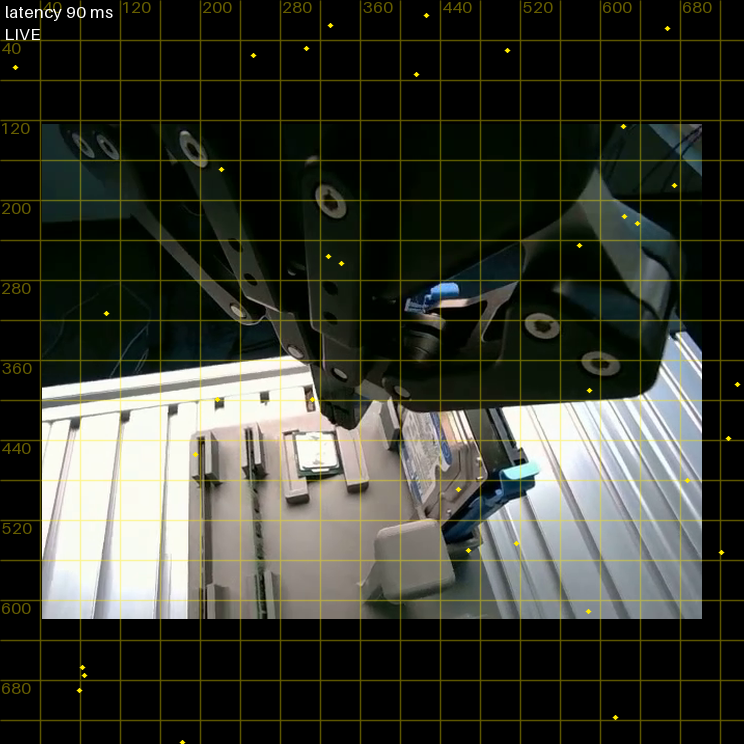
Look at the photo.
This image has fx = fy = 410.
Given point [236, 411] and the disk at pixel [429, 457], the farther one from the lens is point [236, 411].
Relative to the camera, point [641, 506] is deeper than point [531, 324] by 0.264 m.
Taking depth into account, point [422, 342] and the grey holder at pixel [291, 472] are 0.238 m apart.
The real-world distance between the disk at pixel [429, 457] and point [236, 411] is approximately 0.190 m.
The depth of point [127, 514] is 0.310 m.
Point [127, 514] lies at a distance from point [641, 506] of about 0.412 m.
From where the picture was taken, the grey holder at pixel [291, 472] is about 0.318 m away.
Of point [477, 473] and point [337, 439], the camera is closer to point [477, 473].
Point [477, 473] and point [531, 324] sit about 0.132 m from each other.
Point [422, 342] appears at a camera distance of 0.110 m.
